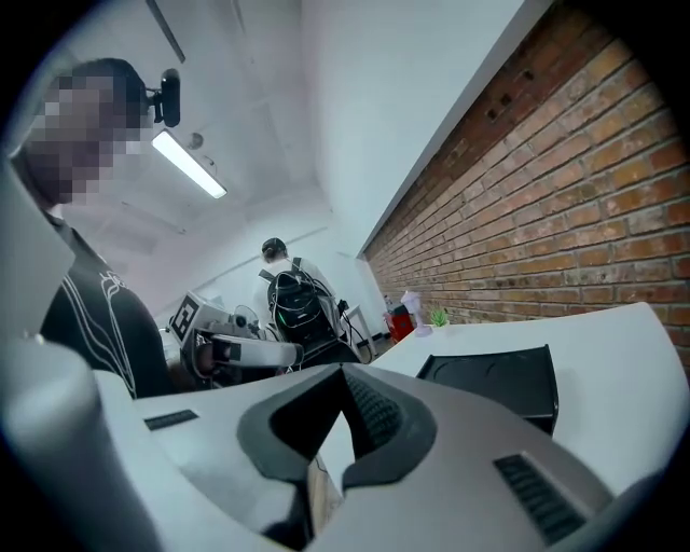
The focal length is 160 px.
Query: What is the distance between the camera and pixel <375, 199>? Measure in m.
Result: about 1.087 m
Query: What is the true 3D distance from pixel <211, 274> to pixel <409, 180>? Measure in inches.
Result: about 121.6 in
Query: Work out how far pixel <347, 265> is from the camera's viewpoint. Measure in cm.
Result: about 252.6 cm
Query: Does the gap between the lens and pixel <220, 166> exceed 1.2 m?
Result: yes
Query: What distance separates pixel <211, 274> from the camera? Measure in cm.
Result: about 233.0 cm
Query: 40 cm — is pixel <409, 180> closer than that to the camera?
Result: no
